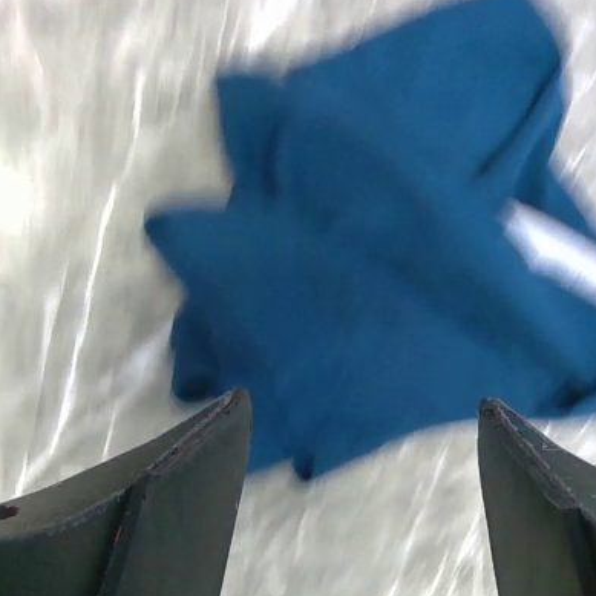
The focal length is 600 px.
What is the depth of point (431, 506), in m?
0.354
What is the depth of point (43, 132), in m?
0.233
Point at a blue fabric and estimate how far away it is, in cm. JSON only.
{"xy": [360, 291], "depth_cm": 28.4}
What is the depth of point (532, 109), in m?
0.331
